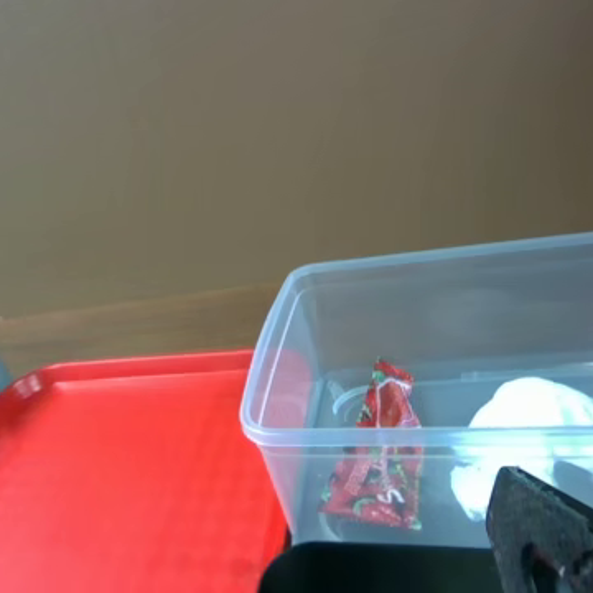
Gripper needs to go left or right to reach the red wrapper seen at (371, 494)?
Right.
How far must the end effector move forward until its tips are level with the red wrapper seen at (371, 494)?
Around 11.4 cm.
